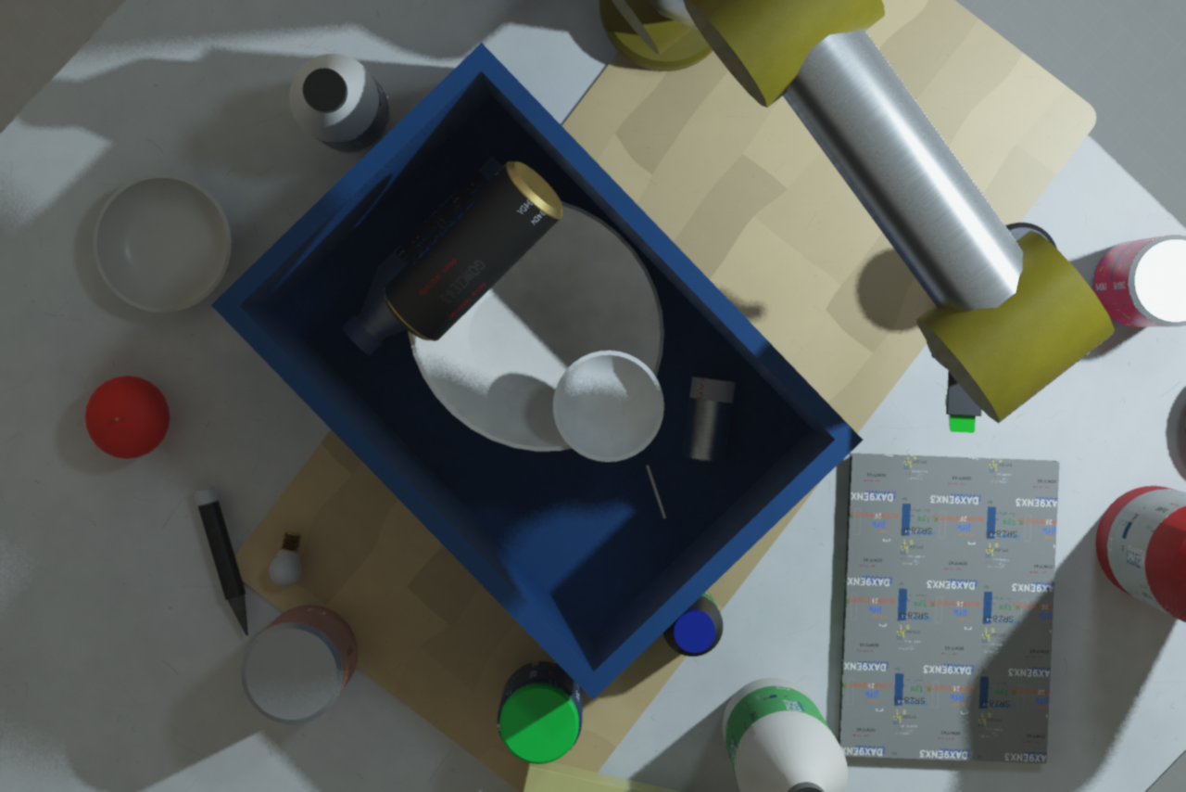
Distance between the bulb at x=287, y=561 and the jar at x=540, y=712 please
Estimated: 0.23 metres.
Less than 3 metres between the lens and the bulb at x=287, y=561?
yes
What's the range from the camera to the can at x=473, y=251?
Around 1.54 metres.
Checking: how far is the jar at x=540, y=712 from my camera right now?
It's 1.62 metres away.
